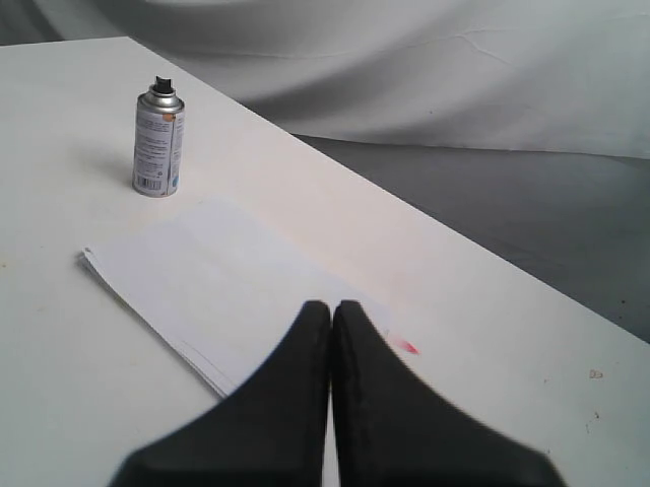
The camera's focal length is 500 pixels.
### How far away from the viewer does the black nozzle seen at (164, 85) sit? Use mm.
roughly 639 millimeters

### I'd like the real length of the can seen at (158, 109), please. Use mm.
roughly 159 millimeters

### The can seen at (158, 109) is how far from the camera? Use mm.
roughly 630 millimeters

